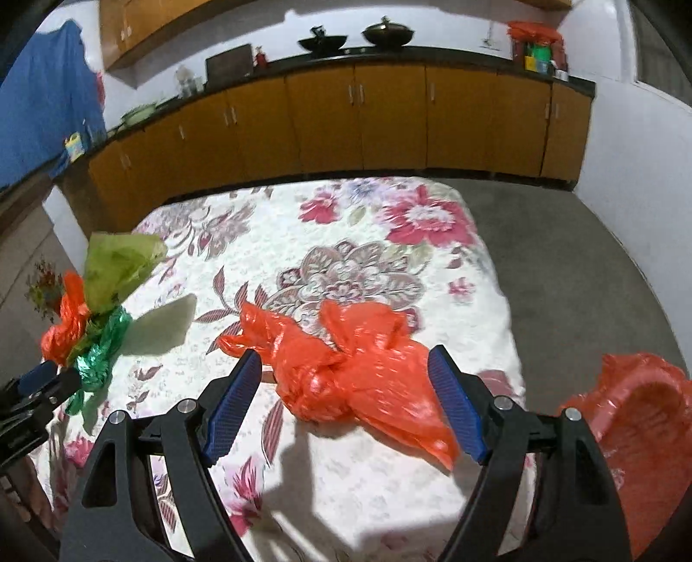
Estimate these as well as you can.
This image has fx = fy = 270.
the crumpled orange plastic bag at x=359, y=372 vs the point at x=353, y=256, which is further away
The point at x=353, y=256
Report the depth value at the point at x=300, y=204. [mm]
Approx. 331 mm
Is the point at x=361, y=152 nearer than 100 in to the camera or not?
Yep
